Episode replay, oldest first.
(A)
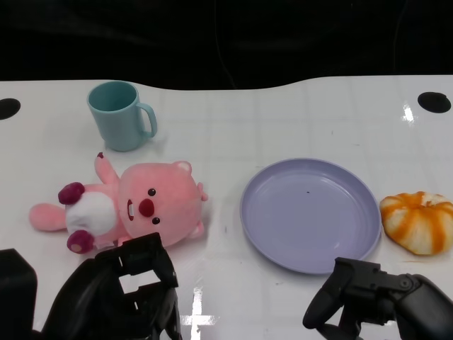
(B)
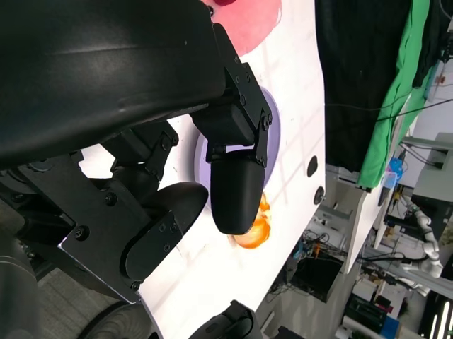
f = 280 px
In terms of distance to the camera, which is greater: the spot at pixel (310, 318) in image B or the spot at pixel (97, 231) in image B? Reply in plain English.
the spot at pixel (310, 318) in image B
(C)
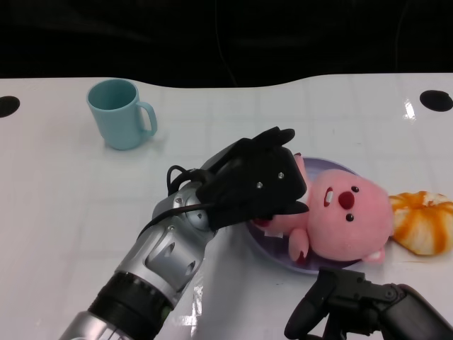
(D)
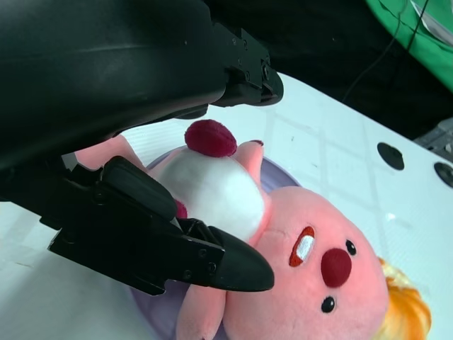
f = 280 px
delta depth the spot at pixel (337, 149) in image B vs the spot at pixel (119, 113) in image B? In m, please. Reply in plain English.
Something like 0.979 metres.
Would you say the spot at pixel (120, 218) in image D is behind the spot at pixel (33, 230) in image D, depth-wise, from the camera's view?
no
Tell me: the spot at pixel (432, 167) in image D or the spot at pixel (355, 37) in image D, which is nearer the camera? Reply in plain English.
The spot at pixel (432, 167) in image D is nearer the lens.
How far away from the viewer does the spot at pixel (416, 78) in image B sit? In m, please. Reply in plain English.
1.076 metres, roughly.
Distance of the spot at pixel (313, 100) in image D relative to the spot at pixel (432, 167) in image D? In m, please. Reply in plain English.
Best guess: 0.261 metres.
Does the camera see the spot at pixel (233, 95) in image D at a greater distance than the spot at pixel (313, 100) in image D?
no
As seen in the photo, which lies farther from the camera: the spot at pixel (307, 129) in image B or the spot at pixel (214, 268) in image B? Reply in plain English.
The spot at pixel (307, 129) in image B lies farther out.
